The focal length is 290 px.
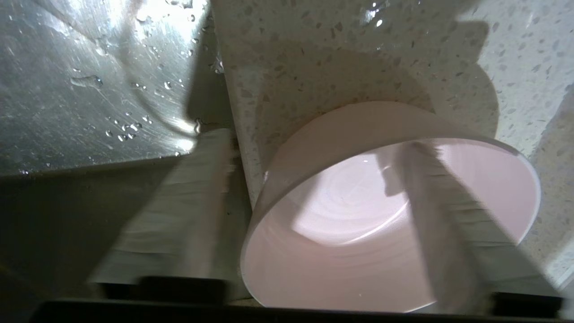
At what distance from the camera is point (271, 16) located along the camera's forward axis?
109 millimetres

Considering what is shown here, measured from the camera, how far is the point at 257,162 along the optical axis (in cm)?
14.0

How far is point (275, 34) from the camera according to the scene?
11.1 cm
